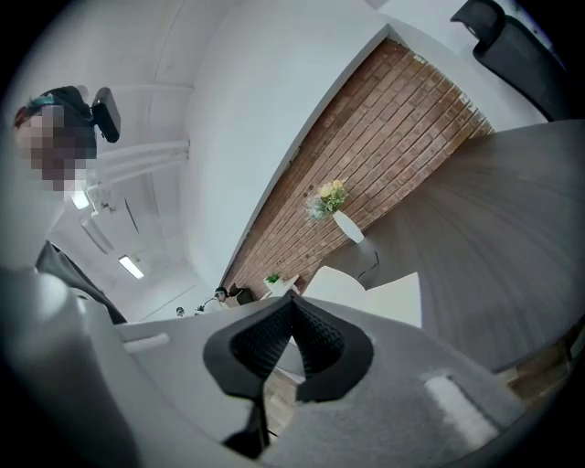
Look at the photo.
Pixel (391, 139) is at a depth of 52.9cm.
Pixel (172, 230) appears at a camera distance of 256.0cm.
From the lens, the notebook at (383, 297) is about 26.5cm away.
